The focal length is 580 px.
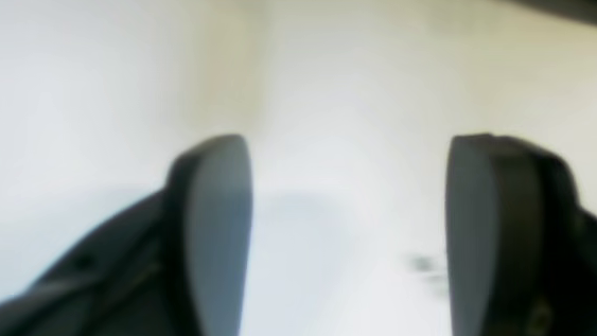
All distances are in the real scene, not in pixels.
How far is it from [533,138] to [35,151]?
12.4 centimetres

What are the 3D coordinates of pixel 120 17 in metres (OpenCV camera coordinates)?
(-0.043, -0.037, 0.151)

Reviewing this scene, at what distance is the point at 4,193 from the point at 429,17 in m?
0.114

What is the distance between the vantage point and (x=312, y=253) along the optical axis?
14.3 cm

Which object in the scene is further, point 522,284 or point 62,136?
point 62,136

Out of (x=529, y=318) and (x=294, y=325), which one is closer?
(x=529, y=318)

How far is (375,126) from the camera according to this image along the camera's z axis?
0.480ft

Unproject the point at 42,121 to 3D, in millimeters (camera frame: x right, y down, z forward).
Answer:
(-61, -11, 150)

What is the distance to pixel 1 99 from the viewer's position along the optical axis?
0.494 feet

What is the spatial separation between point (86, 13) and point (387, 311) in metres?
0.105

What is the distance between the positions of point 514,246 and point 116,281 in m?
0.056

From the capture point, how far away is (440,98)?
0.146m

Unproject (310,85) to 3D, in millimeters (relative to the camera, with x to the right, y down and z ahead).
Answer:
(4, -21, 148)

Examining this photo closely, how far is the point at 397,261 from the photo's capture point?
0.467ft

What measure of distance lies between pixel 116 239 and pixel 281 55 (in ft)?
0.248

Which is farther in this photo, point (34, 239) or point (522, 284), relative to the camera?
point (34, 239)

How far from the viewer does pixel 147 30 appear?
0.151 meters

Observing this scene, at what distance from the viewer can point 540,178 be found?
83 mm

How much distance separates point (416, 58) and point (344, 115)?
24 mm

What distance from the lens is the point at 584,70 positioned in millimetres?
146

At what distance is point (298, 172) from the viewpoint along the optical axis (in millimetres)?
146
